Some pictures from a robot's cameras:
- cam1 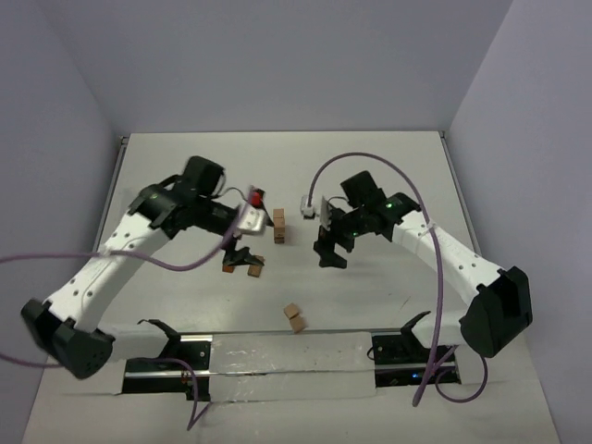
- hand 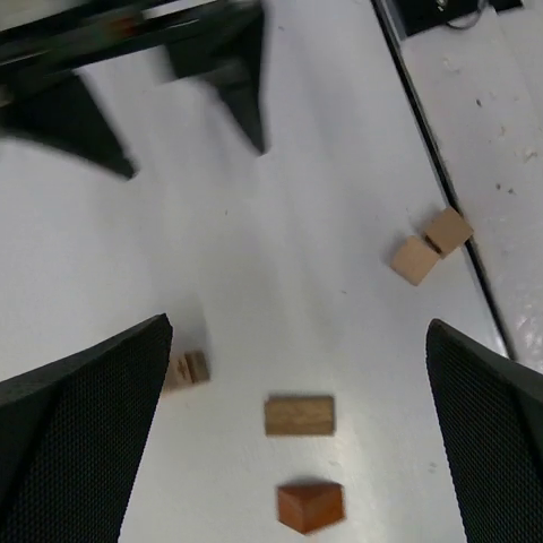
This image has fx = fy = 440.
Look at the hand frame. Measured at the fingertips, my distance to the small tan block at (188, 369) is 265 millimetres.
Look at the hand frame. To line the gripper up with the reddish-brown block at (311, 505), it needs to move 5 millimetres to the right.
